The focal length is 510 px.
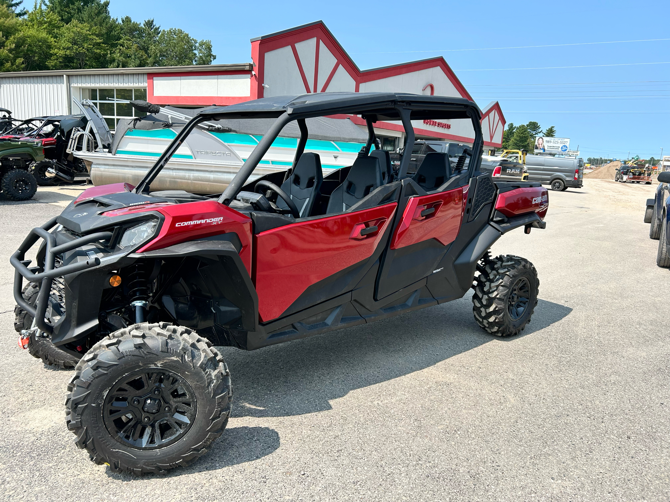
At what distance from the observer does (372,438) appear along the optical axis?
2967mm

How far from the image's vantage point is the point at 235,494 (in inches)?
96.0

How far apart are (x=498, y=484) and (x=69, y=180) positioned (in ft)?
47.3

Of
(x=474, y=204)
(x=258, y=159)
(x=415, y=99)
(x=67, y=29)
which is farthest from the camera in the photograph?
(x=67, y=29)

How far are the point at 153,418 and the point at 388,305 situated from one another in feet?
6.35

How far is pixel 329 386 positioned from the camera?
3.59m

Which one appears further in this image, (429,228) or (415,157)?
(415,157)

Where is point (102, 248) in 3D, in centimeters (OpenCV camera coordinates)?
(-118, -2, 262)

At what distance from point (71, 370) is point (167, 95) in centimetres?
1975

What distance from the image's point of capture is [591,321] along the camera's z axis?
5.36 meters

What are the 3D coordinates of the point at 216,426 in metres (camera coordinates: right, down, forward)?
(-0.60, 0.89, 2.59)

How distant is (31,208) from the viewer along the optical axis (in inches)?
417

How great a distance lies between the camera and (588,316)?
5523 mm

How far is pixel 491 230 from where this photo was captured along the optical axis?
4.66m

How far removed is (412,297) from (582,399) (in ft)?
4.56

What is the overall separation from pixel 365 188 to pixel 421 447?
194cm

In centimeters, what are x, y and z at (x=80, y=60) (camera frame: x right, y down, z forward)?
(-2398, -1794, 4831)

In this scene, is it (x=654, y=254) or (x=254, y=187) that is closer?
(x=254, y=187)

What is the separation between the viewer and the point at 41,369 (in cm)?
359

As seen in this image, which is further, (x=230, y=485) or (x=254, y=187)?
(x=254, y=187)

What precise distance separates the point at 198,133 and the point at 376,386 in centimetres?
899

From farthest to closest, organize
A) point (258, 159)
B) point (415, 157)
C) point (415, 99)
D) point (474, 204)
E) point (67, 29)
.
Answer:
1. point (67, 29)
2. point (415, 157)
3. point (474, 204)
4. point (415, 99)
5. point (258, 159)

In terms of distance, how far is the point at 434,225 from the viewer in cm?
399
